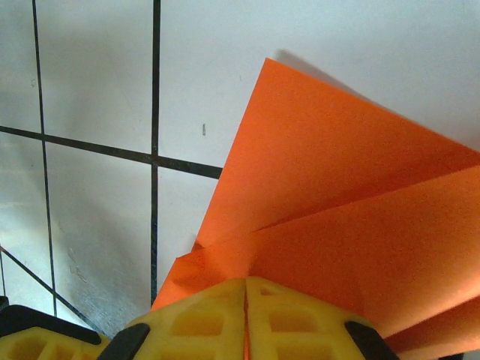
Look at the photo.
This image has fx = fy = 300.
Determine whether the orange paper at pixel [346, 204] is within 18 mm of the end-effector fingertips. No
